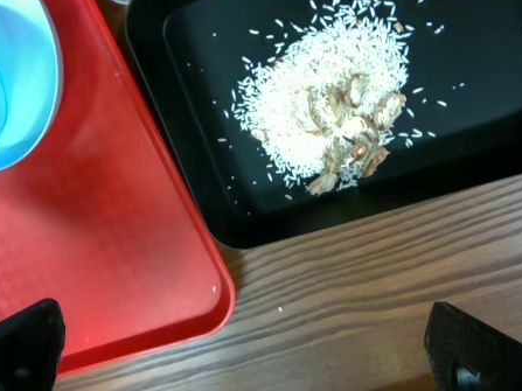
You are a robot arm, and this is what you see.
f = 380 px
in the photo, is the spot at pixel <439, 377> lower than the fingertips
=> Yes.
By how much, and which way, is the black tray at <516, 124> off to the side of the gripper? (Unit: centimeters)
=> It's 18.3 centimeters to the right.
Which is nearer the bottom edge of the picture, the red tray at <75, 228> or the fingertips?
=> The fingertips are closer to the bottom edge than the red tray at <75, 228>.
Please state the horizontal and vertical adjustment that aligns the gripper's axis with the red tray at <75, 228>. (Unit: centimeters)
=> Go 15.3 centimeters to the left and 10.9 centimeters down.
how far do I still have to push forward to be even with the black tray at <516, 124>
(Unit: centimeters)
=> 17.6 centimeters or so.
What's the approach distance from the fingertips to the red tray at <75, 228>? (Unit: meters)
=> Around 0.218 meters forward.
